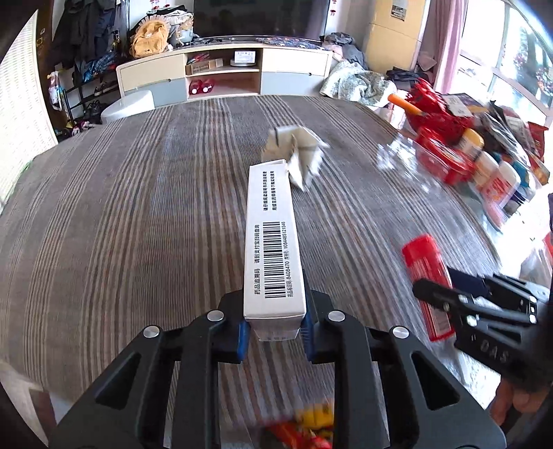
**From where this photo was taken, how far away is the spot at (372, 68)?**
Roughly 128.3cm.

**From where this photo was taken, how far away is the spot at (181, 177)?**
Roughly 22.9cm.

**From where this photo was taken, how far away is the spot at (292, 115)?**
Roughly 35.9cm.

